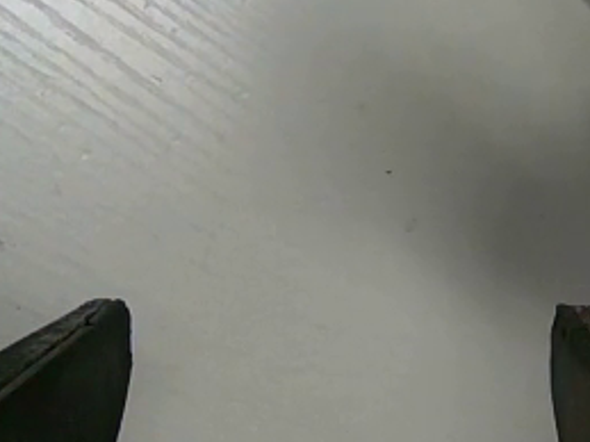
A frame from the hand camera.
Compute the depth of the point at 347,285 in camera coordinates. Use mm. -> The camera is 309 mm from the point at 347,285.
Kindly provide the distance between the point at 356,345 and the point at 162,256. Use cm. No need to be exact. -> The distance is about 8 cm.
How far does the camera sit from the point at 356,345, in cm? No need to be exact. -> It's 31 cm away.
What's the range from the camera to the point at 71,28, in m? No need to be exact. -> 0.25 m.
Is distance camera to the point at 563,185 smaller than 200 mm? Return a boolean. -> false
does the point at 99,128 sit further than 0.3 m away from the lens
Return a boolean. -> false
